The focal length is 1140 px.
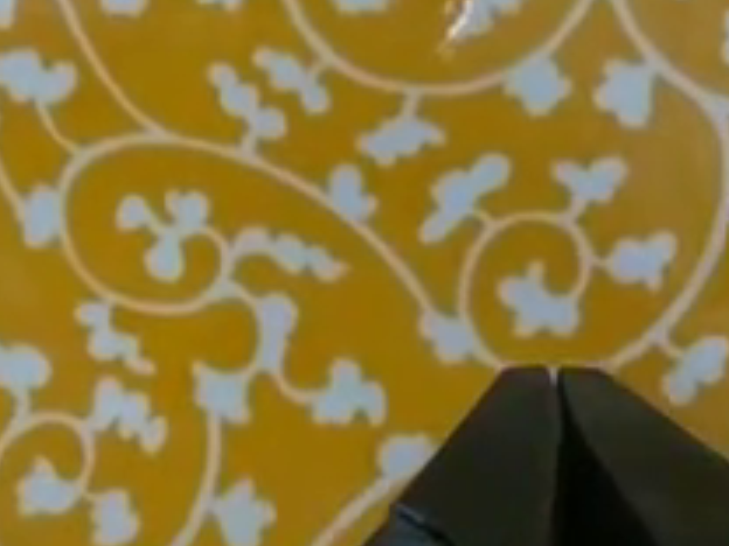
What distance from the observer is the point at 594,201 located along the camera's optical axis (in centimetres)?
11.6

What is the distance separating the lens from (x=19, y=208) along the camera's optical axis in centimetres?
12.9

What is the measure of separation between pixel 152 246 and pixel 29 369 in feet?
0.06

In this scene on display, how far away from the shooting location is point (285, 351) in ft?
0.39

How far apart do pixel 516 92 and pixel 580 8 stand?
0.038 ft

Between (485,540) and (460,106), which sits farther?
(460,106)

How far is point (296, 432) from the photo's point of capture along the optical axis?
11.7cm

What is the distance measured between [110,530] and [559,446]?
2.07 inches

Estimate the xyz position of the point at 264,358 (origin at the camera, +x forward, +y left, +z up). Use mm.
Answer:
(120, 10, -9)

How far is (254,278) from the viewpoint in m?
0.12

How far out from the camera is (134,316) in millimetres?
124

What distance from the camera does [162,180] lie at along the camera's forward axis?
4.97 inches

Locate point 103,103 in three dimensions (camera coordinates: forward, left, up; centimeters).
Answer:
(12.9, 2.9, 1.9)

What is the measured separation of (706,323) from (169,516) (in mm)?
57

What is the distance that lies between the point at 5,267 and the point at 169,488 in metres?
0.03

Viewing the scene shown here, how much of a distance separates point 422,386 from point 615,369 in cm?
1.9

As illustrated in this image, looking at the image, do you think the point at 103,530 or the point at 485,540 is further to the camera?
the point at 103,530

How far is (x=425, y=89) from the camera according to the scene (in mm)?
122

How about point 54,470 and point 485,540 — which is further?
point 54,470

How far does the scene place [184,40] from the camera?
12.8cm

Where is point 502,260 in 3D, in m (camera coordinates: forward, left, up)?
(0.117, -0.015, 0.001)
